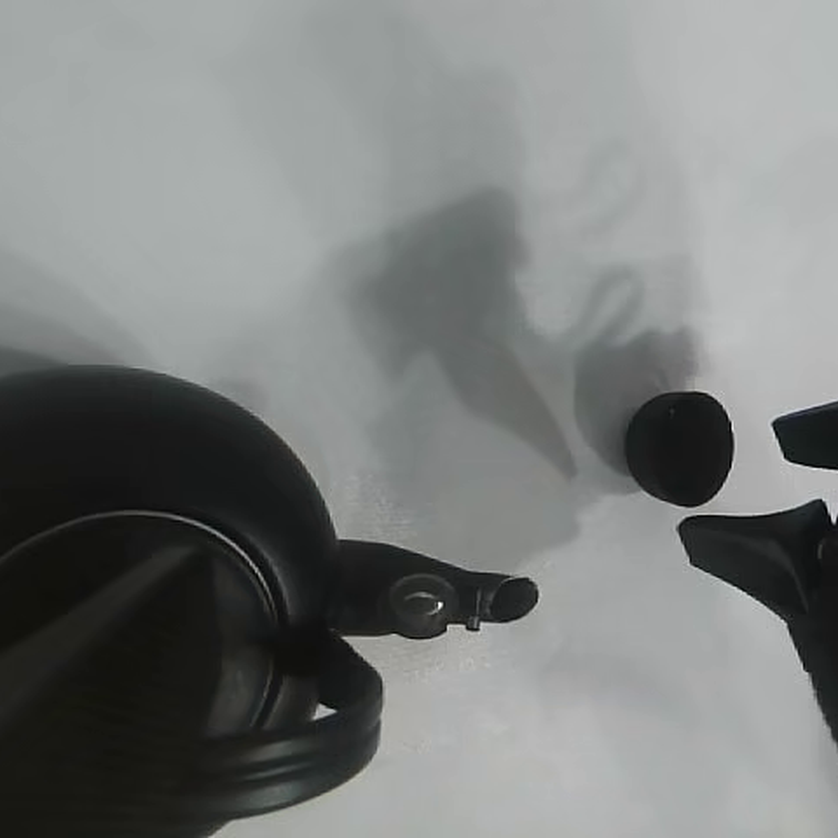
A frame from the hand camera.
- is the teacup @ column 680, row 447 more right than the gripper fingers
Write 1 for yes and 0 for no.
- 1
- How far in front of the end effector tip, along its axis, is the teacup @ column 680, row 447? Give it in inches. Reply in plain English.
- Moving straight along its axis, the tool tip reaches the level of the teacup @ column 680, row 447 after 9.5 inches.
